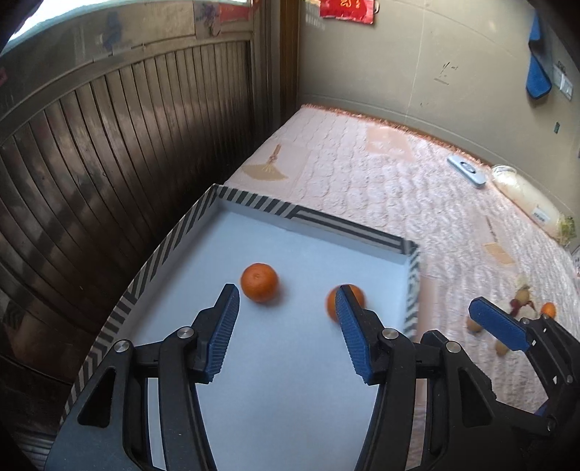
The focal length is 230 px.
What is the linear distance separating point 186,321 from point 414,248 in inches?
8.64

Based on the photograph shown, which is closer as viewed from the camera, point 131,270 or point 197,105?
point 131,270

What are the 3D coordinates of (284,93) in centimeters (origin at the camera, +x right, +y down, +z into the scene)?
(-1.6, -43.3, 59.1)

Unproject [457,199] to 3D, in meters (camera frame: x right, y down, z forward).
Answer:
(0.283, -0.061, 0.302)

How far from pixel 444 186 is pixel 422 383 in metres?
0.321

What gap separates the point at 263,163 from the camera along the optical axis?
0.330 metres

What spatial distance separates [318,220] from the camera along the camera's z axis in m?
0.218

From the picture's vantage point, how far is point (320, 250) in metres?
0.226

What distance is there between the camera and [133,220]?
275 millimetres

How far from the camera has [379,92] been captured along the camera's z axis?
1.863 ft

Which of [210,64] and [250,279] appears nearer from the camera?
[250,279]

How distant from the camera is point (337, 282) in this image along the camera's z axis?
0.203 m

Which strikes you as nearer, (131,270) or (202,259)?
(202,259)

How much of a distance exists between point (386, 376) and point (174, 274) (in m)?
0.203

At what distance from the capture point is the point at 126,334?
0.149 metres

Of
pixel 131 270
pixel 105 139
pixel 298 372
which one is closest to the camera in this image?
pixel 298 372

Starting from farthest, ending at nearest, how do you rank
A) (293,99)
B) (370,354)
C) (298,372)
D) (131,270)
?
(293,99) → (131,270) → (298,372) → (370,354)

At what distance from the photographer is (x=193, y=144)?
0.362 meters

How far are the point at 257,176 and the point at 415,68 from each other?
621 mm

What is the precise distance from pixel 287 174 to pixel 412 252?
0.197m

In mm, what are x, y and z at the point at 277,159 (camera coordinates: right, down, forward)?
(-20, -118, 338)

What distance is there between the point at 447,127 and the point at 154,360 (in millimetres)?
856

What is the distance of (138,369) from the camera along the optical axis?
0.195 ft
